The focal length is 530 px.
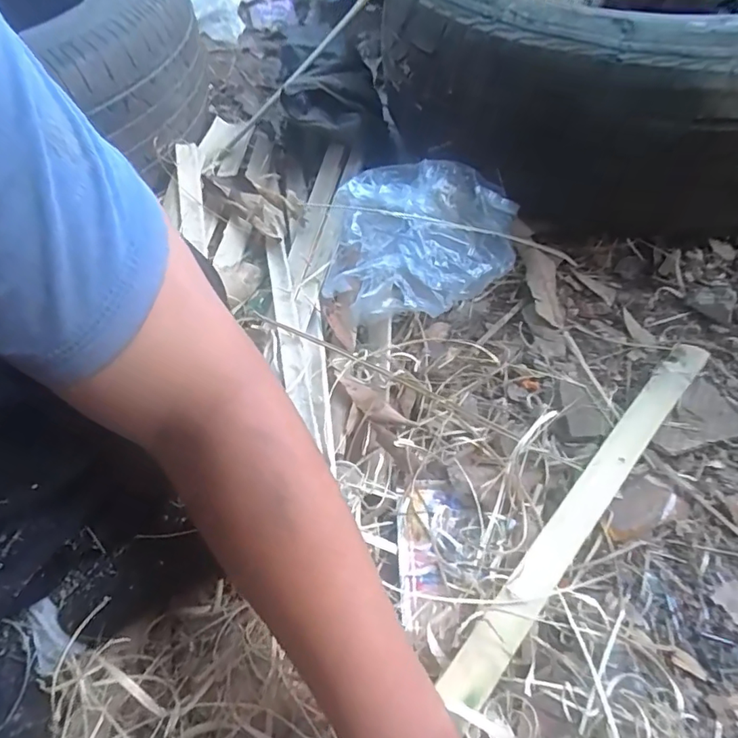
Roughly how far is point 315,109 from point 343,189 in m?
0.151

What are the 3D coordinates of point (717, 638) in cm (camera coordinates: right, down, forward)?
(23.4, 18.1, 35.2)

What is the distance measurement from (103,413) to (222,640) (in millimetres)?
197

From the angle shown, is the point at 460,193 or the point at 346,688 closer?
the point at 346,688

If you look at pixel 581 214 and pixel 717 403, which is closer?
pixel 717 403

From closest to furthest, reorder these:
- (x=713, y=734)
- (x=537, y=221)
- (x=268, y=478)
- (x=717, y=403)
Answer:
(x=268, y=478)
(x=713, y=734)
(x=717, y=403)
(x=537, y=221)

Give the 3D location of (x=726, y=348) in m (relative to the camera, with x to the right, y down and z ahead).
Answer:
(0.340, -0.019, 0.501)

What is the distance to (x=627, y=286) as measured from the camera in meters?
0.545

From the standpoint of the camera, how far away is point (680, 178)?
0.486 m

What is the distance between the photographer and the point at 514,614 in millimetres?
336

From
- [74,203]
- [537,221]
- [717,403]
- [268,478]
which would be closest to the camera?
[74,203]

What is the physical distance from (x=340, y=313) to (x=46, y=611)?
0.330 m

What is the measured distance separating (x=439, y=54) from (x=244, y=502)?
49.0 centimetres

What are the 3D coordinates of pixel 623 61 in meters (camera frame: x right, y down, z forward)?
(0.214, -0.259, 0.446)

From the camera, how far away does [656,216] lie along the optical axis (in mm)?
545

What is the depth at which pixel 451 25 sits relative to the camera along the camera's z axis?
0.525 metres

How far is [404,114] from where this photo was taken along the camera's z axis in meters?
0.648

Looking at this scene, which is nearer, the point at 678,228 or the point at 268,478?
the point at 268,478

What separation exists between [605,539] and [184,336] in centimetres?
33.6

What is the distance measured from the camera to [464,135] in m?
0.555

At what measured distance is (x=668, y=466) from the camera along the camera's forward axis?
1.399 feet

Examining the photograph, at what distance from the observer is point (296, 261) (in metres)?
0.561

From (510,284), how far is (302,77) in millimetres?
348
